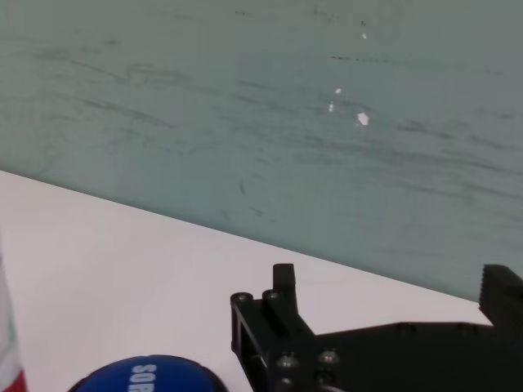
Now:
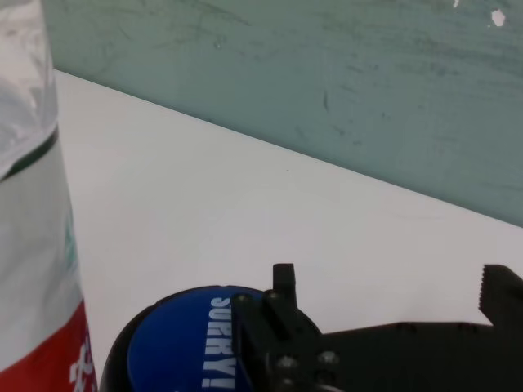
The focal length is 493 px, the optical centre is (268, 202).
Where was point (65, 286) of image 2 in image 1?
[8, 361]
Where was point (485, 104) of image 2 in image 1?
[365, 184]
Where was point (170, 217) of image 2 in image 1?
[106, 301]
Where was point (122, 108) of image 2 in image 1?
[64, 202]
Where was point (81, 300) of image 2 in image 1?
[20, 371]
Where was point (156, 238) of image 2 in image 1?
[93, 321]
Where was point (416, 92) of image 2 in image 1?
[312, 177]
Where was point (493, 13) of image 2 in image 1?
[359, 115]
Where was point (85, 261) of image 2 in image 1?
[28, 348]
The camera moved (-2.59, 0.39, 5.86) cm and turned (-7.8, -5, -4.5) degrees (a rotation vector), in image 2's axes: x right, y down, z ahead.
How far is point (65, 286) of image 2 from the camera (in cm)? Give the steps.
In image 1: (8, 361)
Lens distortion: small
Corrected for the turn = (8, 361) rotated by (7.8, 5, 4.5) degrees = (59, 267)
Parallax in y = 267 - 286 = -19 px
Pixels from centre = 267 - 202 = 65 px
Depth = (focal length * move down - pixels from centre * move ahead) / parallax = (493 * 0.39 - 65 * 5.86) / (-19) = (192.27 - 380.9) / (-19) = -188.63 / (-19) = 9.9 cm
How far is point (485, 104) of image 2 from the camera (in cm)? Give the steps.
In image 1: (365, 184)
Lens distortion: small
Corrected for the turn = (365, 184) rotated by (7.8, 5, 4.5) degrees = (416, 125)
Parallax in x = 416 - 485 = -69 px
Pixels from centre = 416 - 268 = 148 px
Depth = (focal length * move right - pixels from centre * move ahead) / parallax = (493 * (-2.59) - 148 * 5.86) / (-69) = (-1276.87 - 867.28) / (-69) = -2144.15 / (-69) = 31.1 cm
